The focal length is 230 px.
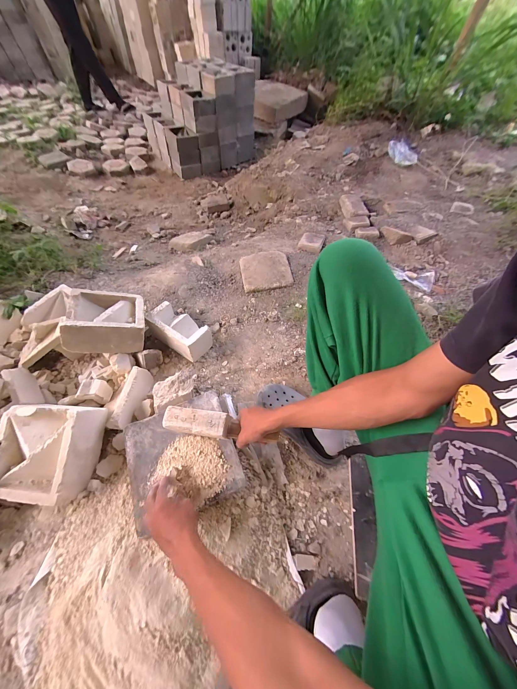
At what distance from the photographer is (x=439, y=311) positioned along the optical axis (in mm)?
877

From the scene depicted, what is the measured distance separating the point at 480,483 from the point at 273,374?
0.545 m

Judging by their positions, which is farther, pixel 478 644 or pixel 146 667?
pixel 146 667

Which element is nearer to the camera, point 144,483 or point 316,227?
point 144,483

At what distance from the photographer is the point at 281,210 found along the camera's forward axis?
4.540 ft

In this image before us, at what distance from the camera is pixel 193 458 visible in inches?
21.48

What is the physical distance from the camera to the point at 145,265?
1.182m

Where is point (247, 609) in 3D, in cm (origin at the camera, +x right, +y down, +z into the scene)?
(-1.1, 28.1, 24.6)

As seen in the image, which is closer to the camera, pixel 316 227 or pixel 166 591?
pixel 166 591

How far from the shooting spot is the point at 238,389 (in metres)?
0.724

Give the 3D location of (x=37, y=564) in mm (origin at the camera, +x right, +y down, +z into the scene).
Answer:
(-460, 459, 484)

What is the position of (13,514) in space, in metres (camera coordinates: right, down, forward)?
(-0.568, 0.394, 0.538)

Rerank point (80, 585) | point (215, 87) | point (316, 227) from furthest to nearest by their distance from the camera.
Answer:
point (215, 87)
point (316, 227)
point (80, 585)

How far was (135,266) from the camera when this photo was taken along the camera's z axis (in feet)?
3.871

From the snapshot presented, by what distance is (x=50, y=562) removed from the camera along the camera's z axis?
1.560 feet

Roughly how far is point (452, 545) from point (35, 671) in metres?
0.698

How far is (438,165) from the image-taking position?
1.544 metres

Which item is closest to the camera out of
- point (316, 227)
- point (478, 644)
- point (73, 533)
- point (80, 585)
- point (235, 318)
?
point (478, 644)

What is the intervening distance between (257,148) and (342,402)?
2736 mm

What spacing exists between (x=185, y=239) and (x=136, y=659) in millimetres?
1477

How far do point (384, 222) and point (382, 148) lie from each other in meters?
0.891

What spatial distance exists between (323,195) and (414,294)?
84.9cm

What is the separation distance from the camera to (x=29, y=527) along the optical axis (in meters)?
0.517
